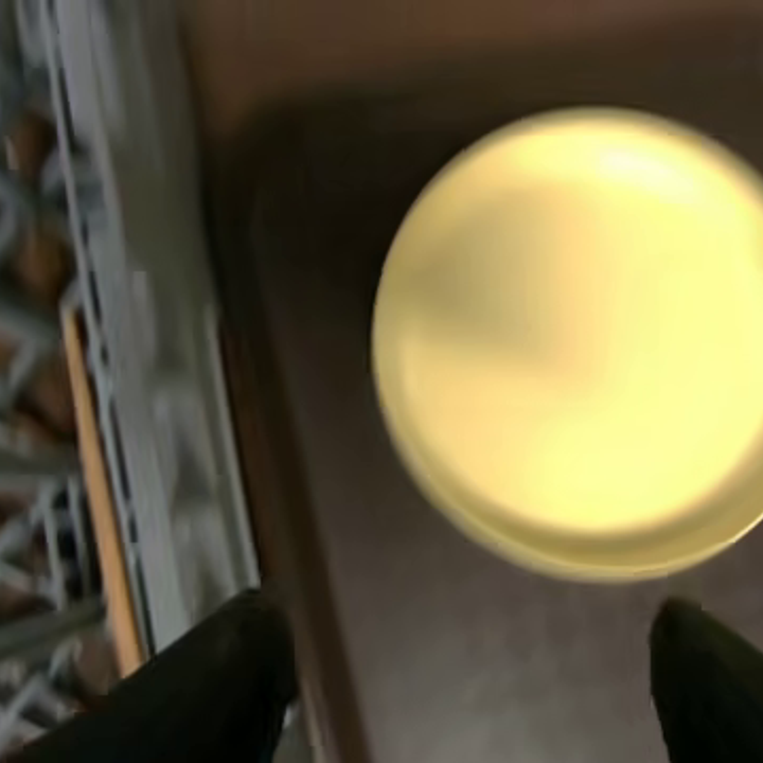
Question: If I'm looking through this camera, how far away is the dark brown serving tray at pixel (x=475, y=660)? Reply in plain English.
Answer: The dark brown serving tray appears at a camera distance of 0.271 m.

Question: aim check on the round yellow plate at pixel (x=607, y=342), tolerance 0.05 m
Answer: No

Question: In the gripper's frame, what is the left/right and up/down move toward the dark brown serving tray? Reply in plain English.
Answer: Aiming the tool tip at the dark brown serving tray without moving forward requires 0.003 m right and 0.146 m down.

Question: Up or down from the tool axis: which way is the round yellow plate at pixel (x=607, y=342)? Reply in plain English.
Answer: In the end effector's frame, the vertical direction toward the round yellow plate at pixel (x=607, y=342) is down.

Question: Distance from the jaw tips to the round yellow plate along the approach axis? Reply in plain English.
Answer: The fingertips would come level with the round yellow plate after a forward move of 0.204 m.

